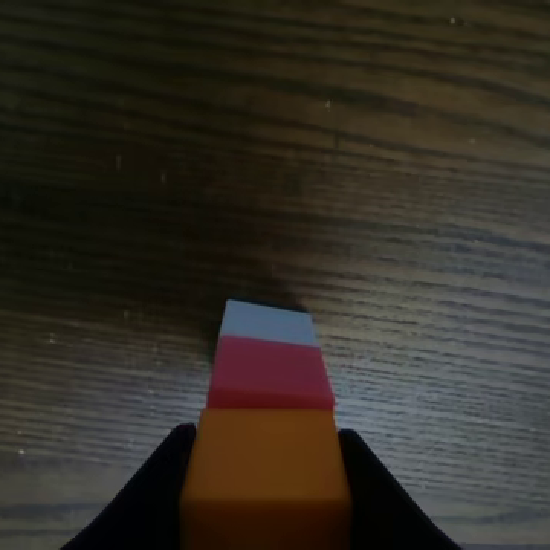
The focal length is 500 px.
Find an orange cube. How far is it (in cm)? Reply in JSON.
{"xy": [265, 489], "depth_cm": 7.6}
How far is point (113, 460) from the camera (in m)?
0.163
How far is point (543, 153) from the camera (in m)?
0.139
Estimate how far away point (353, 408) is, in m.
0.159
